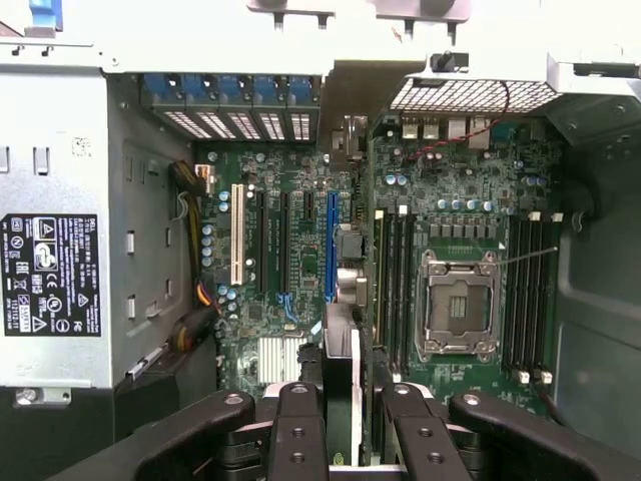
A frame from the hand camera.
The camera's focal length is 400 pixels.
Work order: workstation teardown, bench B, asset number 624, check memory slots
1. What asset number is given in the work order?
Asset number 624.
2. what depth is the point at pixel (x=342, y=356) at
~12.4 centimetres.
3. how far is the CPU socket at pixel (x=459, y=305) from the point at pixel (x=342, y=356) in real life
~26.0 centimetres.
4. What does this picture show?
It shows the inside of an open desktop computer case seen from above, with a black gripper reaching in over the green circuit board.
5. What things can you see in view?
A green motherboard, a CPU socket, memory slots, expansion slots, cables, a metal case with a black label, and a black gripper.
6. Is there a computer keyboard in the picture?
No, there isn't one.
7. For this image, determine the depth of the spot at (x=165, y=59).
~19.4 centimetres.
